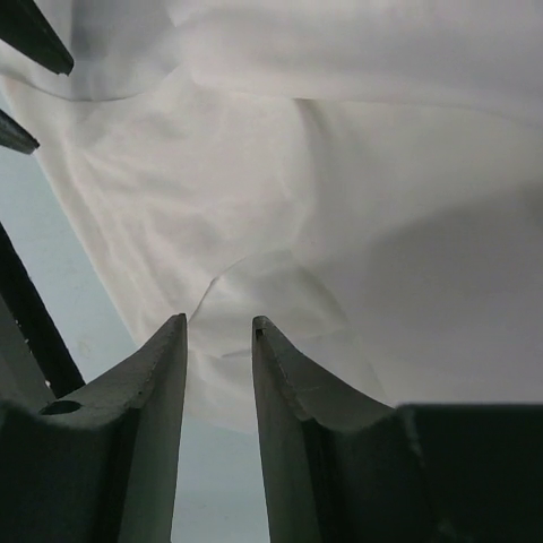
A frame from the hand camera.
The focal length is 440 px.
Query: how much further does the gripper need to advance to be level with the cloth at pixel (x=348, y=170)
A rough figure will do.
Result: The cloth at pixel (x=348, y=170): 4 cm.
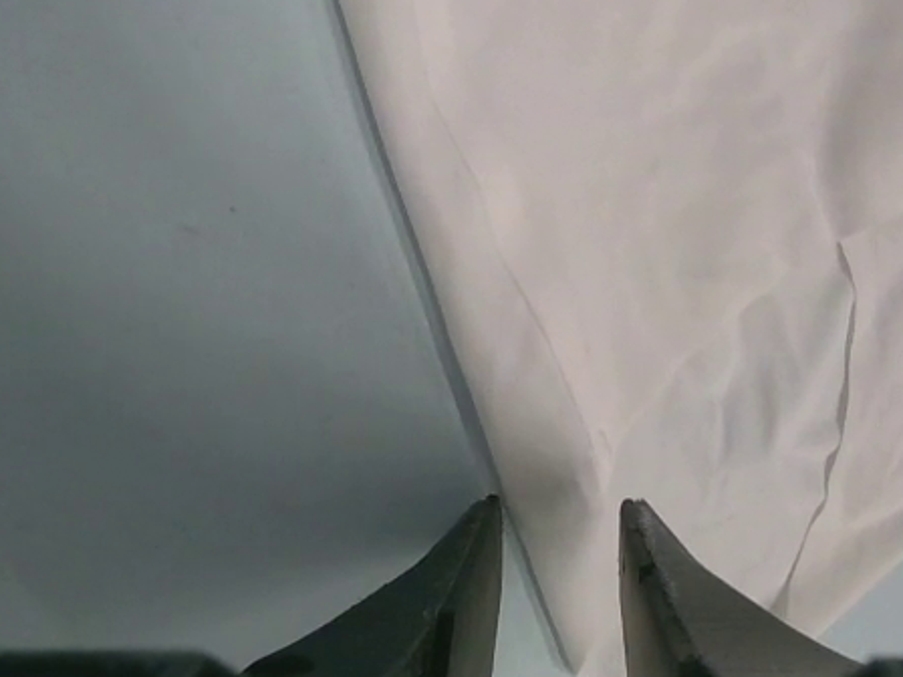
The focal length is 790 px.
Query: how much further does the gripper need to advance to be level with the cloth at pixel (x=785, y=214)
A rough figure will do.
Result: The cloth at pixel (x=785, y=214): 6 cm.
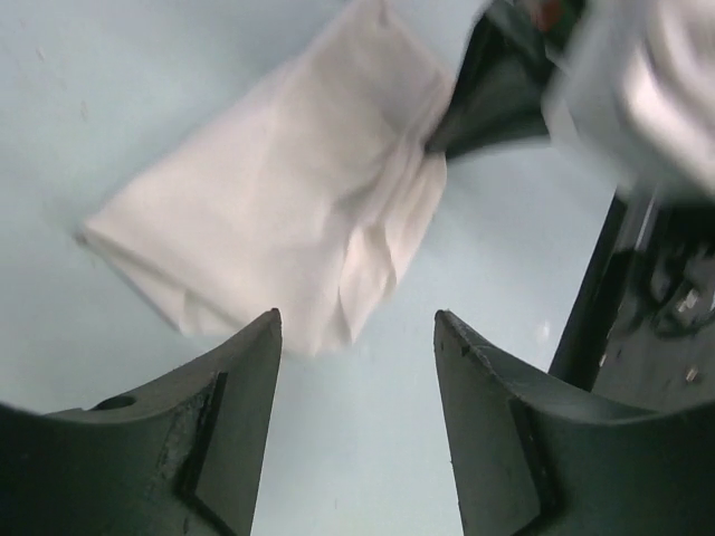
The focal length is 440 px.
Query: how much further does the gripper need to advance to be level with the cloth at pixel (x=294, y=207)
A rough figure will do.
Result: The cloth at pixel (x=294, y=207): 9 cm.
